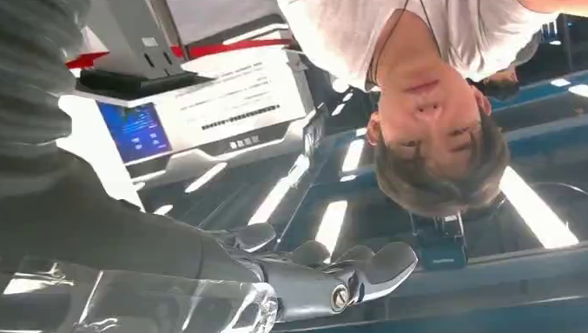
Give the 3D distance separating the point at column 285, row 58 and the point at column 266, row 63.

The point at column 266, row 63 lies at a distance from the point at column 285, row 58 of about 31 cm.

What distance separates the point at column 564, row 236 from the point at column 136, row 51?

A straight line from the point at column 564, row 236 to the point at column 136, row 51 would be 266 cm long.

What's the depth of the point at column 488, row 279 in this frame?

The point at column 488, row 279 is at a depth of 240 cm.

What's the camera's distance to the point at column 433, row 262?

The point at column 433, row 262 sits 213 cm from the camera.

what is distance of the point at column 564, row 236 to the camera

The point at column 564, row 236 is at a depth of 234 cm.

